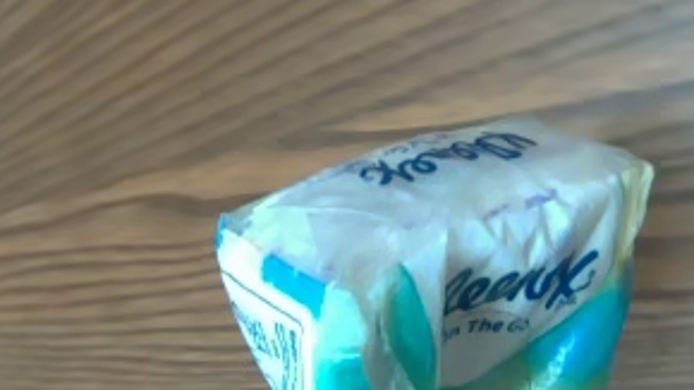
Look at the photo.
distance camera point (393, 185)
A) 9 centimeters
B) 13 centimeters
A) 9 centimeters
Depth ordering question: point (285, 94) in front of point (49, 147) relative to the camera?
A) No
B) Yes
B) Yes
Range to point (611, 199)?
A) 27 centimeters
B) 10 centimeters
C) 19 centimeters
D) 14 centimeters
B) 10 centimeters
